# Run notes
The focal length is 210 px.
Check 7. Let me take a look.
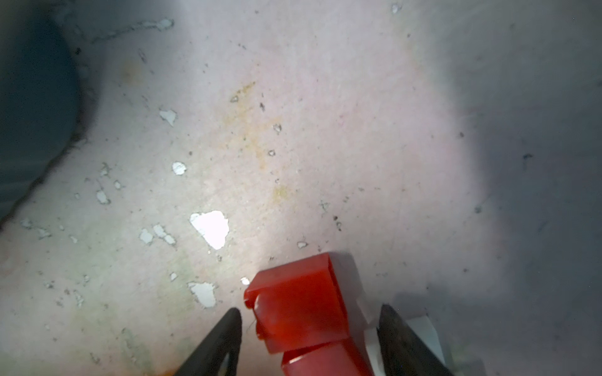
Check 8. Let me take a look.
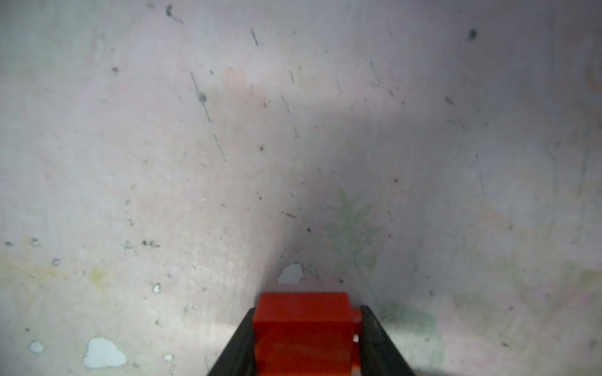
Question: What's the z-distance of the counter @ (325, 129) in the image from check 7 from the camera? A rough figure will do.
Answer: Roughly 9 centimeters from the viewpoint.

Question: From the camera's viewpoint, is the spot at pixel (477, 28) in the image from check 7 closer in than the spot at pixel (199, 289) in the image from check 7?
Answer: Yes

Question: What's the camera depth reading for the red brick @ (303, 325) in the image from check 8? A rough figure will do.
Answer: Roughly 8 centimeters from the viewpoint.

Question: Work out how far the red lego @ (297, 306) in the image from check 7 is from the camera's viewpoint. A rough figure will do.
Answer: 9 centimeters.

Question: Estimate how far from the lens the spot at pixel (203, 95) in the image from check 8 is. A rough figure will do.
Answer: Roughly 8 centimeters.

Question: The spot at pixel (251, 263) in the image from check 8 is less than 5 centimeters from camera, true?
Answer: No

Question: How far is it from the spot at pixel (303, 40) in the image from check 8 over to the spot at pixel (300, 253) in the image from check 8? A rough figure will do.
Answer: I'd say 7 centimeters.

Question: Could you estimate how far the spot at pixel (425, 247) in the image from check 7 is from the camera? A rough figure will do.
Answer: Estimated at 10 centimeters.

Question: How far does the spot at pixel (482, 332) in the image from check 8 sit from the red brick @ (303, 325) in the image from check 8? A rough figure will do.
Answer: It's about 9 centimeters.

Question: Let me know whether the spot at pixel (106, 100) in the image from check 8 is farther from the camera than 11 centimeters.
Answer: No

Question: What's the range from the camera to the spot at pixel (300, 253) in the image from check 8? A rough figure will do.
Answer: About 9 centimeters from the camera.

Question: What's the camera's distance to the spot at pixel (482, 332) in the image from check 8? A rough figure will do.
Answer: It's about 10 centimeters away.

